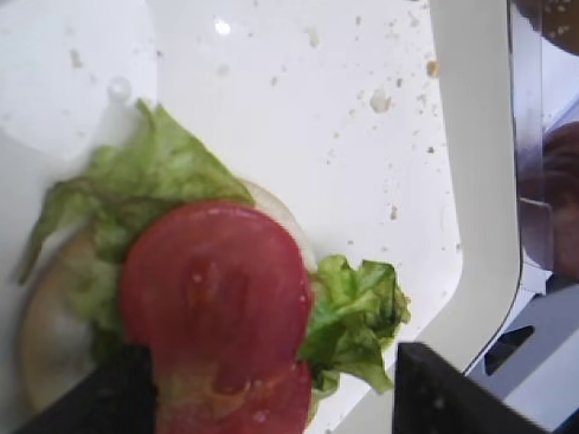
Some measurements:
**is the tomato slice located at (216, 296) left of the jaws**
Yes

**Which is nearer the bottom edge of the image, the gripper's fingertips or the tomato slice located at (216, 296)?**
The gripper's fingertips

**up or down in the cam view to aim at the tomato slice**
up

